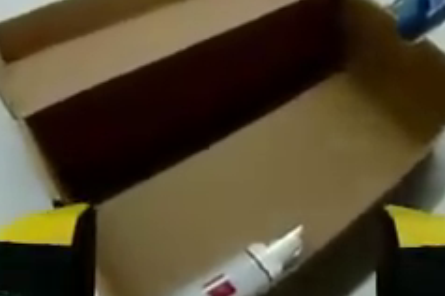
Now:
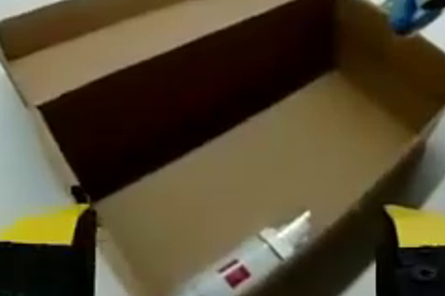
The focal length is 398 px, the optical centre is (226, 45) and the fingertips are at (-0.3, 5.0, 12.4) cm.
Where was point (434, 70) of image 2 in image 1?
[442, 79]
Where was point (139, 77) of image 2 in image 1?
[136, 82]
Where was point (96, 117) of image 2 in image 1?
[86, 126]
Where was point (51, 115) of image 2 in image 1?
[39, 126]
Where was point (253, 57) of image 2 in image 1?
[253, 61]
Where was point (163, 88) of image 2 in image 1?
[157, 96]
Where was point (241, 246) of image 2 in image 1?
[228, 262]
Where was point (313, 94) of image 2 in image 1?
[317, 98]
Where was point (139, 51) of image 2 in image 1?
[137, 56]
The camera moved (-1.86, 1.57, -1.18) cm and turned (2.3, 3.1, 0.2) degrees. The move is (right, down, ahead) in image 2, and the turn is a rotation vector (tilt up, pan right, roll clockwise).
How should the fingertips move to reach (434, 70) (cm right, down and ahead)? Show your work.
In image 1: (442, 79)
Lens distortion: large, but it mostly cancels out here
Corrected for the turn = (442, 79) rotated by (-2.3, -3.1, -0.2) degrees = (416, 93)
Disparity in y = 93 - 70 = 23 px
Pixels from centre = 93 - 45 = 48 px
Depth = (focal length × move down - pixels from centre × move ahead) / disparity = (398 × 1.57 - 48 × (-1.18)) / 23 = (624.86 - (-56.64)) / 23 = 681.5 / 23 = 29.6 cm
Right of the camera ≈ 17.2 cm
Down from the camera ≈ 2.0 cm
Offset = (right, down, depth) - fingertips = (17.2, 2.0, 29.6) - (-0.3, 5.0, 12.4) = (17.5, -3.0, 17.2) cm
Would closing now pinch that exact spot? no
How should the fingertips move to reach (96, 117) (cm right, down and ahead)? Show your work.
In image 1: (86, 126)
Lens distortion: large, but it mostly cancels out here
Corrected for the turn = (86, 126) rotated by (-2.3, -3.1, -0.2) degrees = (60, 145)
Disparity in x = 60 - 96 = -36 px
Pixels from centre = 60 - 226 = -166 px
Depth = (focal length × move right - pixels from centre × move ahead) / disparity = (398 × (-1.86) - (-166) × (-1.18)) / (-36) = (-740.28 - 195.88) / (-36) = -936.16 / (-36) = 26.0 cm
Right of the camera ≈ -8.9 cm
Down from the camera ≈ 4.9 cm
Offset = (right, down, depth) - fingertips = (-8.9, 4.9, 26.0) - (-0.3, 5.0, 12.4) = (-8.6, -0.1, 13.6) cm
Would closing now pinch that exact spot? no
